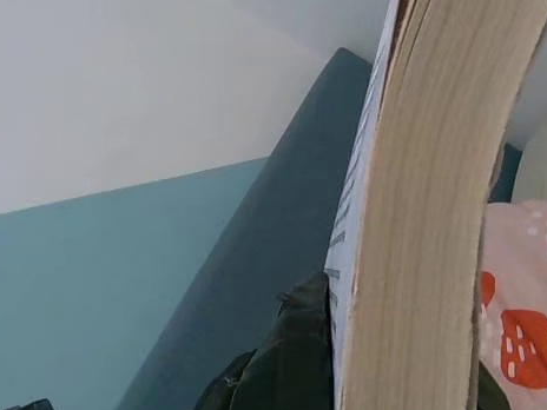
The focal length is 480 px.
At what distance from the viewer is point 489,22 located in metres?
0.062

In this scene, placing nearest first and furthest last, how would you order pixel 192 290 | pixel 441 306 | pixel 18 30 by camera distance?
1. pixel 441 306
2. pixel 192 290
3. pixel 18 30

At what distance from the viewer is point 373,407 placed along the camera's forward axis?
58 millimetres

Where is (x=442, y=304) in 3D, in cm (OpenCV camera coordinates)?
(2.2, 1.3, 6.0)

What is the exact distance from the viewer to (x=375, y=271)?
0.060m

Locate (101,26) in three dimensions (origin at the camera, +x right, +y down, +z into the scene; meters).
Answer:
(-0.328, -0.342, 0.965)

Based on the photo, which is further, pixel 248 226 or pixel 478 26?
pixel 248 226

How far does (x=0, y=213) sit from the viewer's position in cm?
82.5

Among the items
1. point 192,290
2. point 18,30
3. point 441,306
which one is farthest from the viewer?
point 18,30

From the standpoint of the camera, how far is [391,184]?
0.061 m

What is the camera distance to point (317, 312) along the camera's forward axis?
0.266 ft

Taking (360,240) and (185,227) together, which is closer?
(360,240)

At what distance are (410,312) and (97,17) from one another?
1.043 m

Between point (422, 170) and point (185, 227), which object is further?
point (185, 227)

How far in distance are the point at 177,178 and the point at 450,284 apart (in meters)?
0.853

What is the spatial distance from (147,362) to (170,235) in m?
0.231

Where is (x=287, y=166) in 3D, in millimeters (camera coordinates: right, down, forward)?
(25, -66, 844)

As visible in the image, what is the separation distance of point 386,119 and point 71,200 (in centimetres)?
86.4

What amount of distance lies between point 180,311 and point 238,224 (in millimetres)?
167

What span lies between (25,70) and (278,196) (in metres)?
0.524

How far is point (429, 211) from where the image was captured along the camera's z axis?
60 mm

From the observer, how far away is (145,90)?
37.02 inches

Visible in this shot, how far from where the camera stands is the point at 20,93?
0.904 metres
